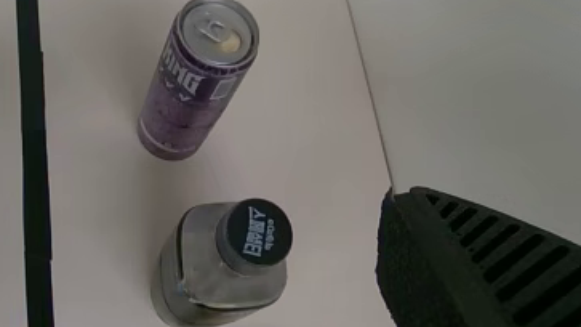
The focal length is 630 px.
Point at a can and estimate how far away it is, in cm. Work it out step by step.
Pixel: (210, 52)
Edge pixels: (159, 60), (231, 96)
Span in pixels = sqrt((231 - 159)^2 + (96 - 60)^2) = 80 px
Physical span ≈ 5.3 cm
Depth = focal length * physical span / span in pixels = 630 * 5.3 / 80 = 41.7 cm
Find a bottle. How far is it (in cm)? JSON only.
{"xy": [220, 273], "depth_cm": 35.6}
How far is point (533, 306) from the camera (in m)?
0.08
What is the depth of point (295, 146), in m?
0.56
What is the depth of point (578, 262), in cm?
8.2
